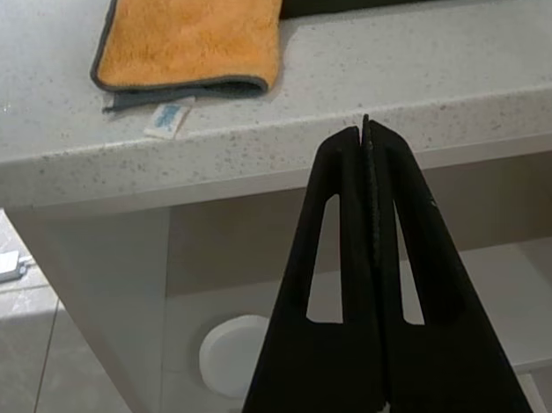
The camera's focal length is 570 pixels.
Input: Pixel (28, 353) and the orange cloth at (195, 23): distance? (in centimeters) Just the number.
Output: 104.8
Input: The bench at (498, 66) closer than 50 centimetres to the lens? True or false?
Output: True
Input: farther from camera: pixel (28, 353) or pixel (106, 32)?
Output: pixel (28, 353)
Input: Which is nearest the camera out of pixel (517, 257) and pixel (545, 48)?
Output: pixel (545, 48)
Input: what depth is pixel (148, 248) at
(in centimeters) Just the number.
Output: 67.9
